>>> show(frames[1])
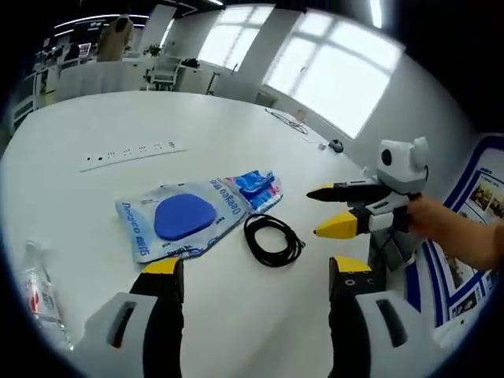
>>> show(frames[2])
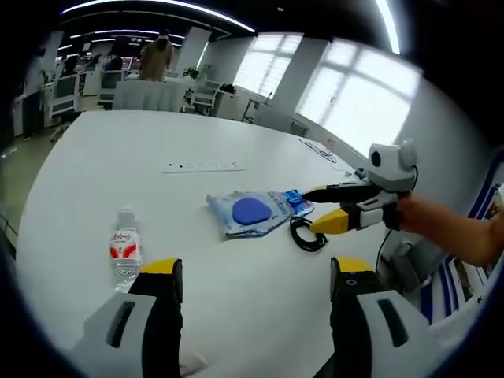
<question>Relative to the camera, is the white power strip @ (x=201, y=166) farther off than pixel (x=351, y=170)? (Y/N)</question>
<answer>N</answer>
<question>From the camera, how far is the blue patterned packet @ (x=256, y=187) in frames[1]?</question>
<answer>Roughly 36.9 cm</answer>
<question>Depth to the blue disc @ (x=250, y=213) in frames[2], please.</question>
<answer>Roughly 39.9 cm</answer>
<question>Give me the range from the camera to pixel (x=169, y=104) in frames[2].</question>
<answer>Roughly 87.5 cm</answer>
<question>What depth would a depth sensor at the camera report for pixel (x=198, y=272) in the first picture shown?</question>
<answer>Roughly 20.3 cm</answer>
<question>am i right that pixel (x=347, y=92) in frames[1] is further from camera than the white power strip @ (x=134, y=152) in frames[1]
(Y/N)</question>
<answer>Y</answer>
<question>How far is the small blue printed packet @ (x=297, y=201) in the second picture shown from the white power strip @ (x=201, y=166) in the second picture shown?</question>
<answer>Roughly 31.9 cm</answer>
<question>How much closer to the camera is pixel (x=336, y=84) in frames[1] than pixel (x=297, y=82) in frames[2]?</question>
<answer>77.3 cm</answer>
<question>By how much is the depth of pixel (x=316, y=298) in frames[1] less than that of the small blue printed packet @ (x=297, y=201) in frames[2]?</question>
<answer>26.8 cm</answer>
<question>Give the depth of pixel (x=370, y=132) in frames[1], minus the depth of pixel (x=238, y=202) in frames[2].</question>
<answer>125.7 cm</answer>
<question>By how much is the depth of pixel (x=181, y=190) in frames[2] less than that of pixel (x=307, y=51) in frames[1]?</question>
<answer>141.7 cm</answer>
